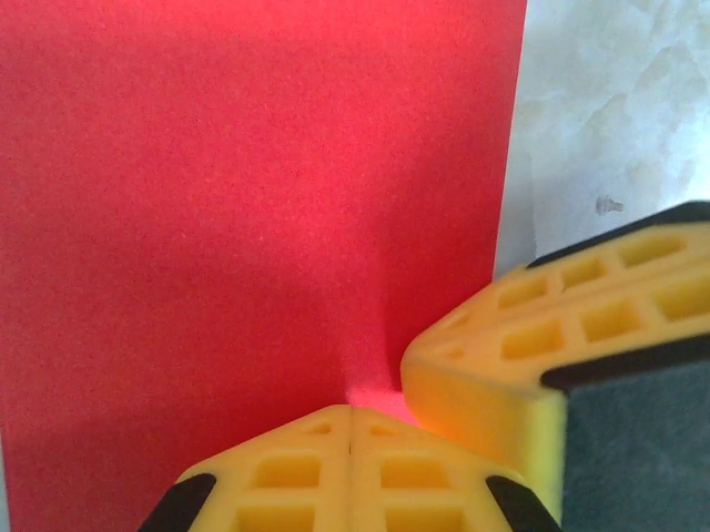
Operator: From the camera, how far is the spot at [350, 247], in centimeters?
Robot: 8.6 cm
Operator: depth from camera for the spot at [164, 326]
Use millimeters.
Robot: 71 mm
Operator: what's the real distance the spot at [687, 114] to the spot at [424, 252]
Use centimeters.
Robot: 11.5 cm
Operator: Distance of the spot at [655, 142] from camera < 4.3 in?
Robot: No
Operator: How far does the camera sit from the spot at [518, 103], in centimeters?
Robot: 10.2 cm
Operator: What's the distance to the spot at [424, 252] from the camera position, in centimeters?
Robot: 9.7 cm
